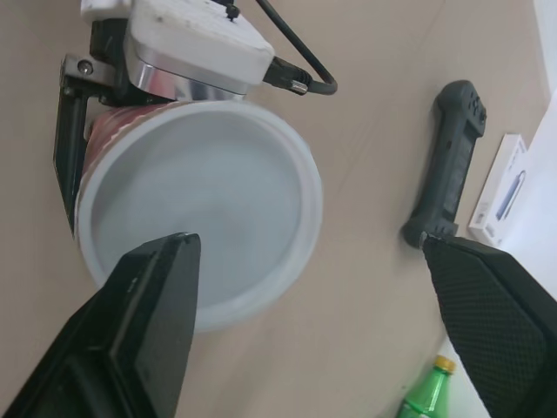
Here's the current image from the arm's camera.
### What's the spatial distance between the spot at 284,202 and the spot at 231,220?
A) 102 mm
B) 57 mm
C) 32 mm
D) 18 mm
D) 18 mm

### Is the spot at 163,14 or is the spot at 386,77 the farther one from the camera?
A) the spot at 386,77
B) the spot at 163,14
A) the spot at 386,77

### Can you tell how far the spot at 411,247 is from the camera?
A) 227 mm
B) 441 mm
B) 441 mm

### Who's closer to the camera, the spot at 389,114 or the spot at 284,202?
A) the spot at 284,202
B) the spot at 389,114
A) the spot at 284,202

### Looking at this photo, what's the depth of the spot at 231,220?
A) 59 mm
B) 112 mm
B) 112 mm

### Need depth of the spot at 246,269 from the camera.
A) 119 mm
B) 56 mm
A) 119 mm

